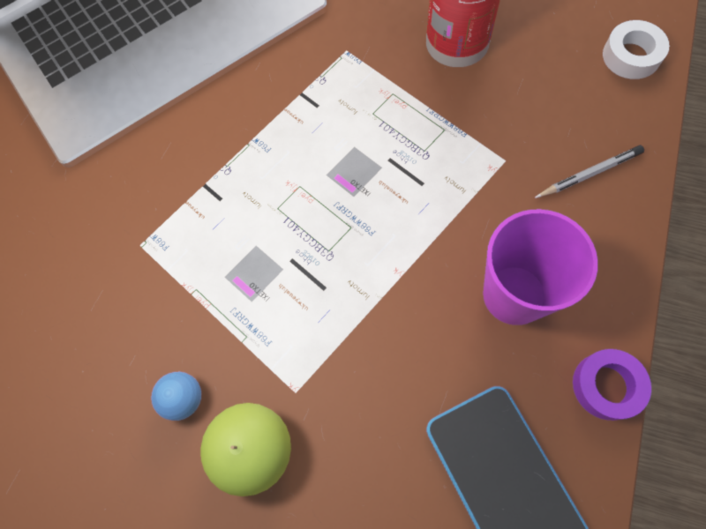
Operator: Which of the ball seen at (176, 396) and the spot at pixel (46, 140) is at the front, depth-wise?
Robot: Going with the ball seen at (176, 396).
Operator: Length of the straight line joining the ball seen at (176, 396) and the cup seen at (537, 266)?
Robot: Roughly 0.323 m.
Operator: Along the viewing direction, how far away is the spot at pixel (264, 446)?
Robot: It's 0.410 m away.
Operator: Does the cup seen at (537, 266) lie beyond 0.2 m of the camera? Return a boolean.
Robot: True
